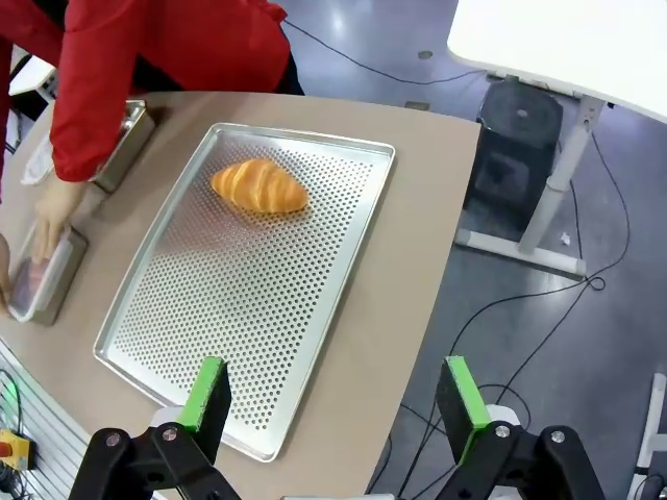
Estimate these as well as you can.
How far does pixel (221, 273) lie from the point of view of this shot in mm? Reply in plain English.
Its depth is about 461 mm.

How far away does pixel (357, 311) sit from the point where this was shot in mm? Reply in plain English.
Estimated at 406 mm.

Camera distance of pixel (314, 126) in mm? Reply in plain English.
534 mm, roughly.

